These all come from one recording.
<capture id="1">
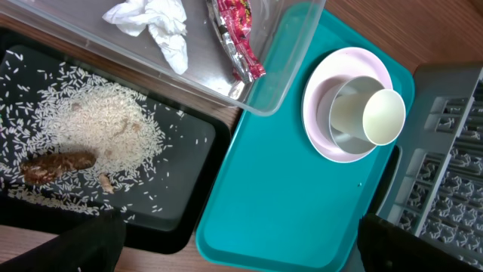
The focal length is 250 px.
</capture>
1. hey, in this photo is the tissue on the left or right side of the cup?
Left.
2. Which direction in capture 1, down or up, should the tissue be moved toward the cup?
Down.
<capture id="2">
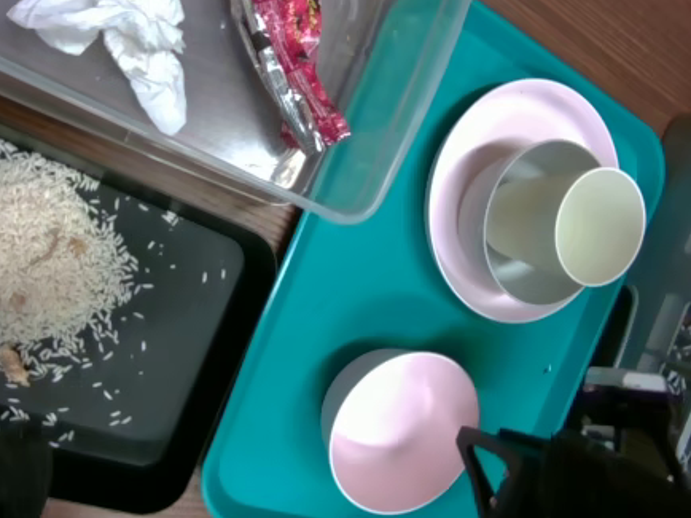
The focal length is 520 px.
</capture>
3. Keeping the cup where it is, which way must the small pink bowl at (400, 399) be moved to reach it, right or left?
Right.
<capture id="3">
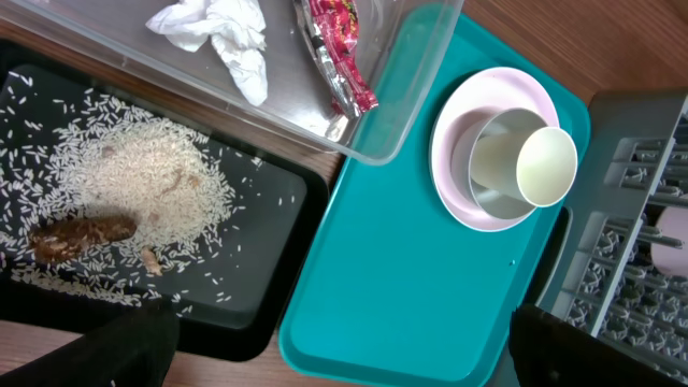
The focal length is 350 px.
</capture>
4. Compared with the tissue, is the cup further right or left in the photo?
Right.
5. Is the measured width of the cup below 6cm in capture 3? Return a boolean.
False
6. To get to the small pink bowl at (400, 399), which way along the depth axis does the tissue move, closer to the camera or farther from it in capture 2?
Farther.
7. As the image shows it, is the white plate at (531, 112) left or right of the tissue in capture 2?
Right.
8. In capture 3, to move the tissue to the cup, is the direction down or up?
Down.
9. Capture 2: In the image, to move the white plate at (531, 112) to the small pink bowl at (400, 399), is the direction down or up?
Down.
